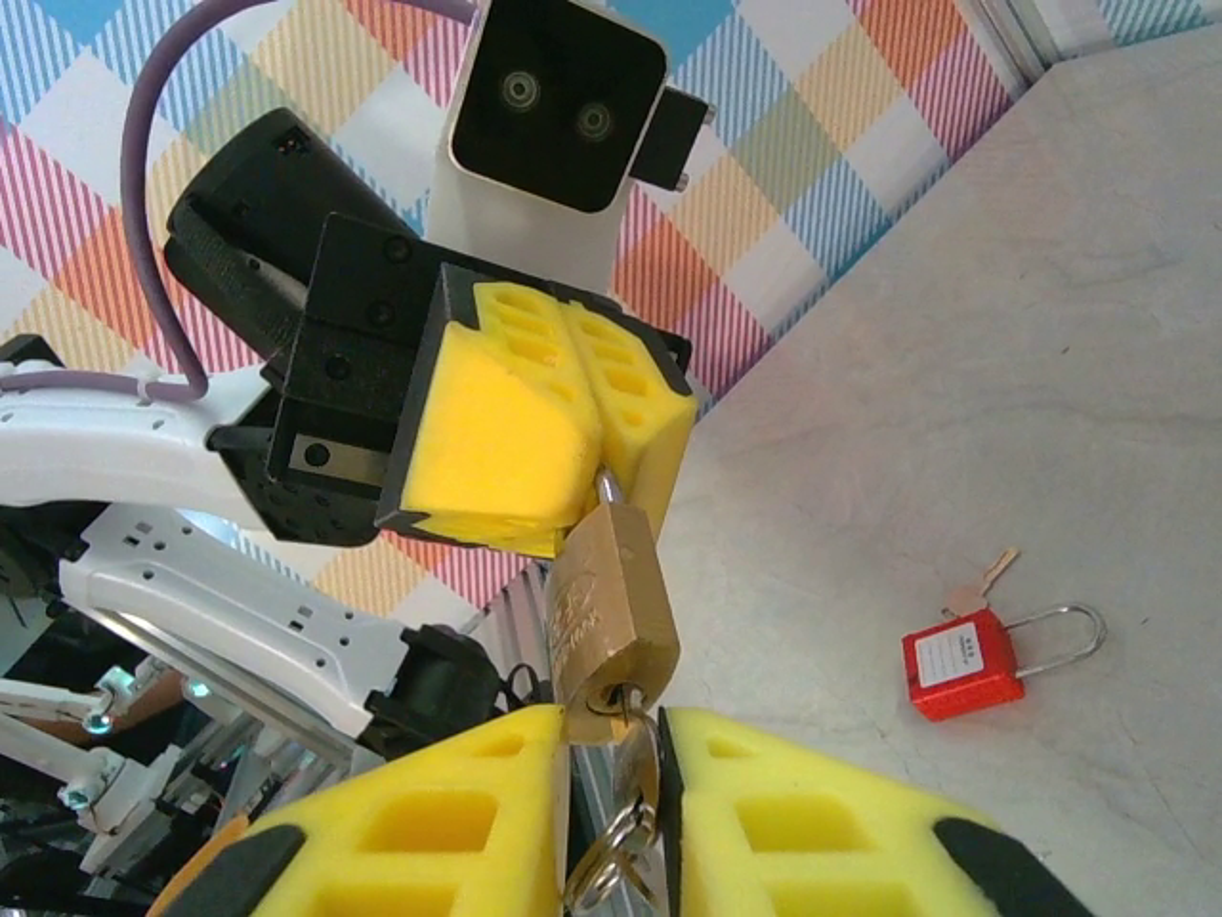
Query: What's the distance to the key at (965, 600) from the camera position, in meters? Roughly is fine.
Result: From the viewpoint of this photo, the key at (965, 600) is 0.39 meters away.
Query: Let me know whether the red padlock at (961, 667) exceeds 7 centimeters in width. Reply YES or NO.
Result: NO.
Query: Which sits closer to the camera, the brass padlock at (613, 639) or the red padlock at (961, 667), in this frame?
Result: Between the brass padlock at (613, 639) and the red padlock at (961, 667), the one that comes first in depth is the brass padlock.
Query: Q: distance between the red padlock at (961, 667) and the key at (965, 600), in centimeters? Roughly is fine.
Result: The vector from the red padlock at (961, 667) to the key at (965, 600) has a length of 6 centimeters.
